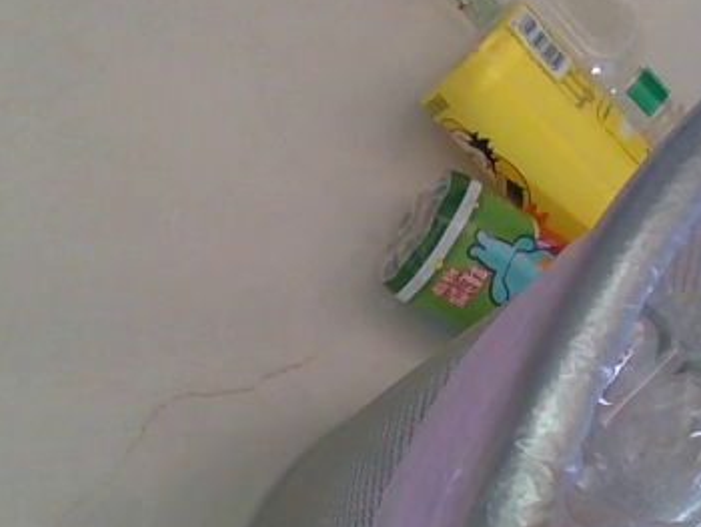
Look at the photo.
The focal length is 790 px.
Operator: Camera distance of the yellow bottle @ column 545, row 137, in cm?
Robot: 35.0
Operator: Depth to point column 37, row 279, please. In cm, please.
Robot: 33.2
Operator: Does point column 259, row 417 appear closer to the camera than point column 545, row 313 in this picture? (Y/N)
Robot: N.
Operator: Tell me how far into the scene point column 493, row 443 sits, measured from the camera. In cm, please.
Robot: 7.3
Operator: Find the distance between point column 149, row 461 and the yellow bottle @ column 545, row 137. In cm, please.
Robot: 21.9
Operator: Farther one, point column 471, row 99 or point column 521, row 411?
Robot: point column 471, row 99
